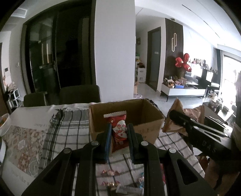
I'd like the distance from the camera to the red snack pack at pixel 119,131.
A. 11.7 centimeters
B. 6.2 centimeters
A. 11.7 centimeters
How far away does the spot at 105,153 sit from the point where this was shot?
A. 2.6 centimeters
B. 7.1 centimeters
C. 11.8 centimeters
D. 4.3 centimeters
B. 7.1 centimeters
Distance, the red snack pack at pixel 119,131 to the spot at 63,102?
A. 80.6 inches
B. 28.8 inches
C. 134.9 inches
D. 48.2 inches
B. 28.8 inches
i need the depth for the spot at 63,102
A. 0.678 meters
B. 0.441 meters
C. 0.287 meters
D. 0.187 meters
A. 0.678 meters
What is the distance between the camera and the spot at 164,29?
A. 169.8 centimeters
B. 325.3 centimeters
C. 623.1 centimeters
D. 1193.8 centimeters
A. 169.8 centimeters
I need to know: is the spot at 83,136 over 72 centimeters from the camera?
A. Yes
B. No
B. No
